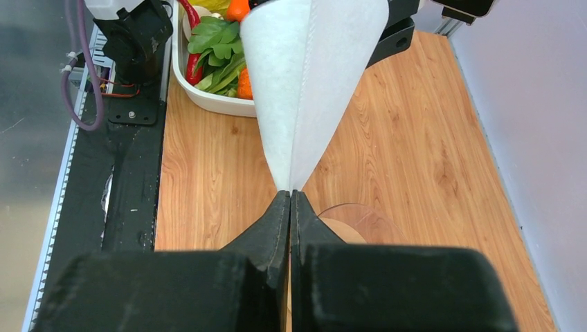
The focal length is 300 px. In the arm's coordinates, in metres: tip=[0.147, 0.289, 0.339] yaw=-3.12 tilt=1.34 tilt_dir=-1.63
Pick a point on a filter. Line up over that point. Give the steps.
Filter: at (312, 76)
Spot straight below the gripper: (217, 269)
Error right in the image: about 0.009 m
Error up in the image: about 0.060 m
Image right, in the arm's axes = (cos(yaw), sin(yaw)) = (cos(-3.12), sin(-3.12)) = (-1.000, -0.022)
Image up, in the arm's axes = (-sin(yaw), cos(yaw)) = (0.022, -1.000)
Move = error right * image right + error up * image up = 0.009 * (-1.000, -0.022) + 0.060 * (0.022, -1.000) = (-0.008, -0.060) m
New position = tip + move = (0.147, 0.289) + (-0.008, -0.060) = (0.139, 0.229) m
Length of the move = sqrt((-0.008)^2 + (-0.060)^2) = 0.061 m
Lined up to begin with (within 0.02 m)? 0.061 >= 0.02, so no
